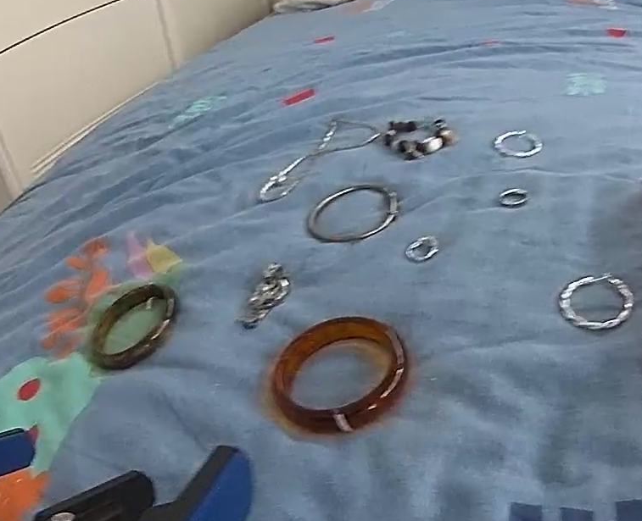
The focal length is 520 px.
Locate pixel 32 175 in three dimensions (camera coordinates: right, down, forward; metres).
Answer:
(-0.747, -0.223, 1.179)

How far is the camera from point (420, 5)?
1131mm

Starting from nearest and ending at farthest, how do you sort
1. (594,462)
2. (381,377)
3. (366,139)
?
(594,462)
(381,377)
(366,139)

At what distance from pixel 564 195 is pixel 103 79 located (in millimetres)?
1380

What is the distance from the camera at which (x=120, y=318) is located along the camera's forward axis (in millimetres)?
380

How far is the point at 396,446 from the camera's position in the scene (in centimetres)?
22.9

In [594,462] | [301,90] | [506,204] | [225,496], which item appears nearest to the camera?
[225,496]

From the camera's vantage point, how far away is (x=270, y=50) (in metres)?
0.996

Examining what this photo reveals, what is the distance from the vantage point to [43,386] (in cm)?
34.7

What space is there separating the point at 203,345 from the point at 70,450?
0.365 ft

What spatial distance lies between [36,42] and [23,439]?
4.134 feet

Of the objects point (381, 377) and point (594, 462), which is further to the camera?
point (381, 377)

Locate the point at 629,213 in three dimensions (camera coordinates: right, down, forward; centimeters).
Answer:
(20.6, -3.6, 30.9)

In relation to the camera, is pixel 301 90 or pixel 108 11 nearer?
pixel 301 90

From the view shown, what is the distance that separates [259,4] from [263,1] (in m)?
0.040

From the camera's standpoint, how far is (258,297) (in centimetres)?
34.8

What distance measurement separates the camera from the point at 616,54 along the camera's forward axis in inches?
24.76

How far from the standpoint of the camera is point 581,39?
71.5 cm

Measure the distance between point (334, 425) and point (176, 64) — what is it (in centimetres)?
164.7

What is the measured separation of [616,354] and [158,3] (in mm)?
1692

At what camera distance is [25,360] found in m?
0.384

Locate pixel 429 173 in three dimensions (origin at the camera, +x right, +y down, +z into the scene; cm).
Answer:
(8.6, -7.2, 41.6)

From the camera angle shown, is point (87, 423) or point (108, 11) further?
point (108, 11)
